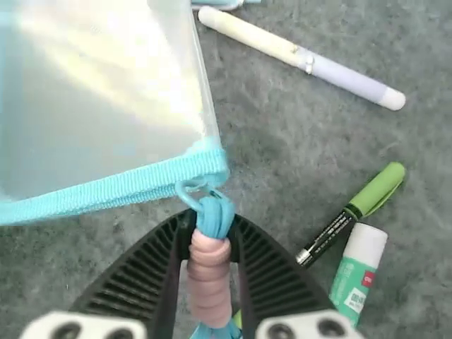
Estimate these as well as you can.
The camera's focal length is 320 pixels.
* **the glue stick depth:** 18.4 cm.
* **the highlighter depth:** 21.4 cm.
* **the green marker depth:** 19.9 cm.
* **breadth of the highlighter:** 1.3 cm.
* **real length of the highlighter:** 15.2 cm.
